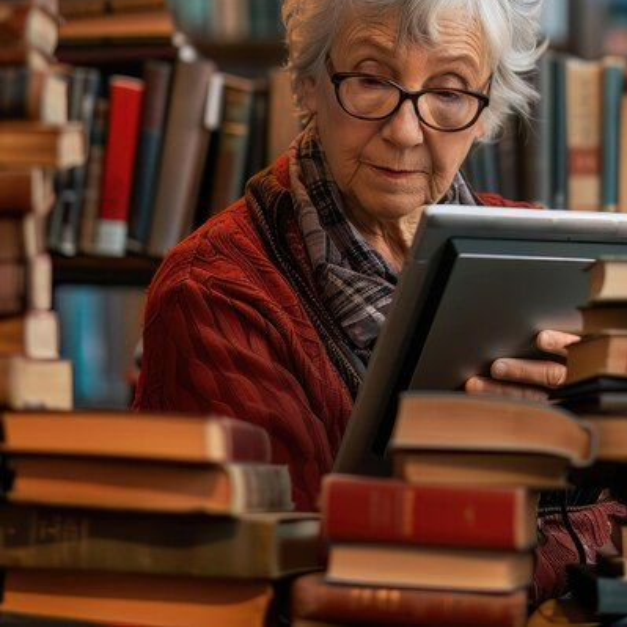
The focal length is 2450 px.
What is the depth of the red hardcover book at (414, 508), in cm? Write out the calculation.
Edge pixels: (320, 509), (535, 518)
Real size ≈ 13.3 cm
Size in the image = √((535 − 320)² + (518 − 509)²) = 215 px
Depth = focal length × real size ÷ size in the image = 2450 × 13.3 ÷ 215 = 151.6 cm
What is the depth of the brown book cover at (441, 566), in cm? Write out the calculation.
Edge pixels: (327, 564), (532, 573)
Real size ≈ 12.8 cm
Size in the image = √((532 − 327)² + (573 − 564)²) = 205 px
Depth = focal length × real size ÷ size in the image = 2450 × 12.8 ÷ 205 = 153.0 cm
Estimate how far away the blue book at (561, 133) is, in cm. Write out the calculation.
Edge pixels: (560, 55), (559, 208)
Real size ≈ 18.3 cm
Size in the image = √((560 − 559)² + (208 − 55)²) = 153 px
Depth = focal length × real size ÷ size in the image = 2450 × 18.3 ÷ 153 = 293.0 cm
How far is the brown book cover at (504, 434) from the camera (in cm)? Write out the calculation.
Edge pixels: (394, 423), (596, 439)
Real size ≈ 12.8 cm
Size in the image = √((596 − 394)² + (439 − 423)²) = 203 px
Depth = focal length × real size ÷ size in the image = 2450 × 12.8 ÷ 203 = 154.5 cm
